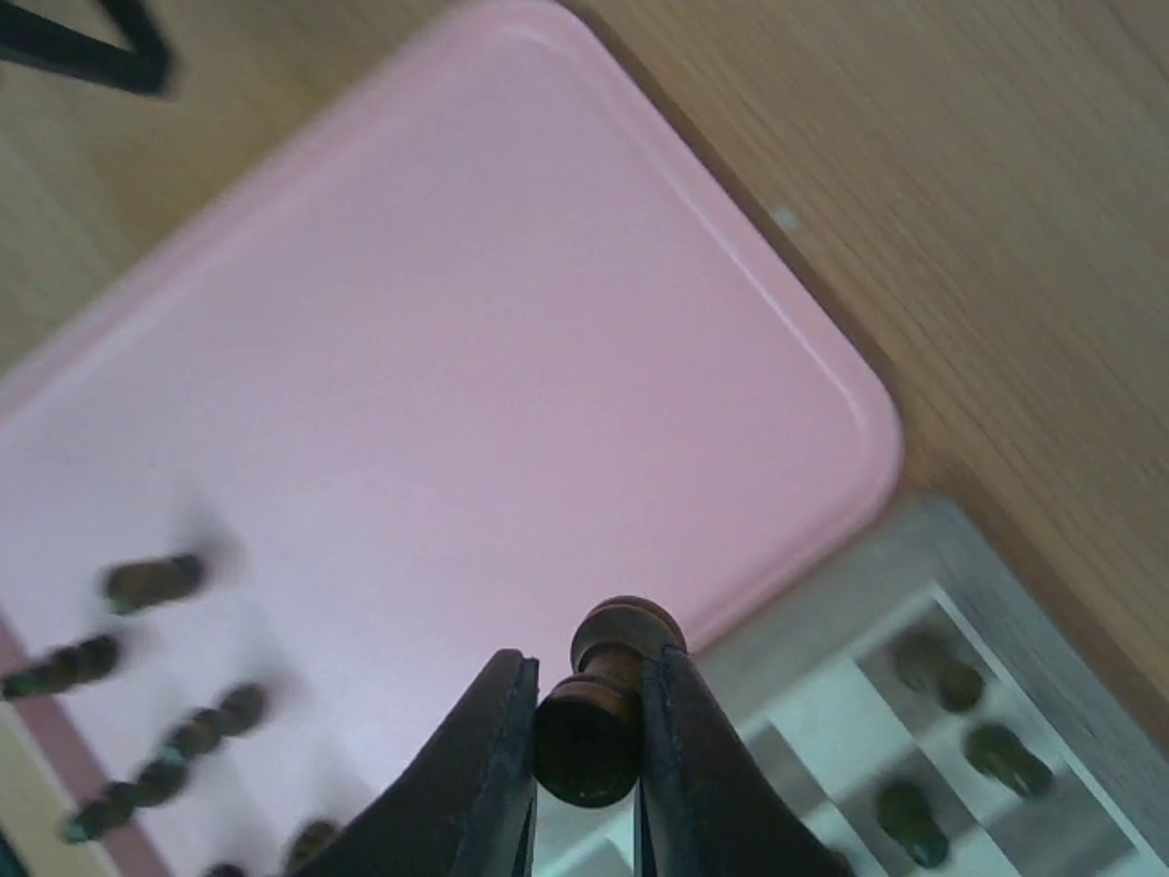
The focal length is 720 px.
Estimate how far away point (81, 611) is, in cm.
26.2
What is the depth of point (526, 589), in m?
0.247
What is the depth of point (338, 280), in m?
0.259
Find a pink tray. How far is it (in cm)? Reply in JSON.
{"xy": [481, 375], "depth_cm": 25.3}
